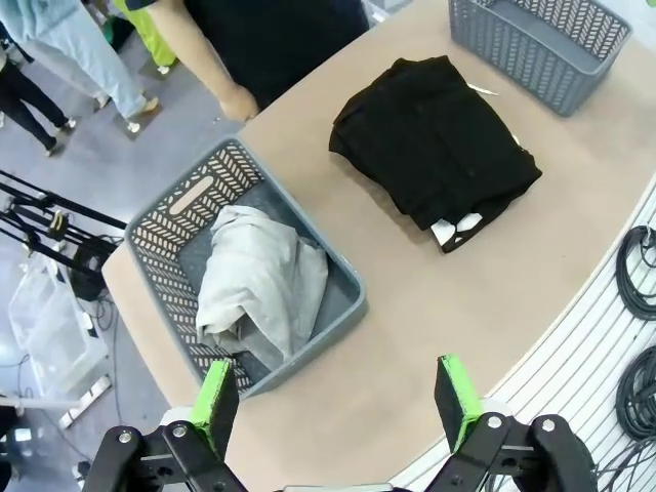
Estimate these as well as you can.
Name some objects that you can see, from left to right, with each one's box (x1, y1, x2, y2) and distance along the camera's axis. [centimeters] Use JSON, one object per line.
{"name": "clear plastic bin", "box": [8, 255, 108, 397], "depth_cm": 168.0}
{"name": "white power strip", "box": [58, 376, 112, 429], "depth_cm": 152.2}
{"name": "gray plastic basket", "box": [126, 138, 366, 398], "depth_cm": 56.9}
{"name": "light gray cloth", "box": [196, 206, 328, 370], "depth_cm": 42.8}
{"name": "folded black garment", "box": [329, 56, 541, 252], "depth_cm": 47.4}
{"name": "gray plastic basket", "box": [449, 0, 632, 116], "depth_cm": 54.8}
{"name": "coiled black cable", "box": [616, 225, 656, 321], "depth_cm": 54.0}

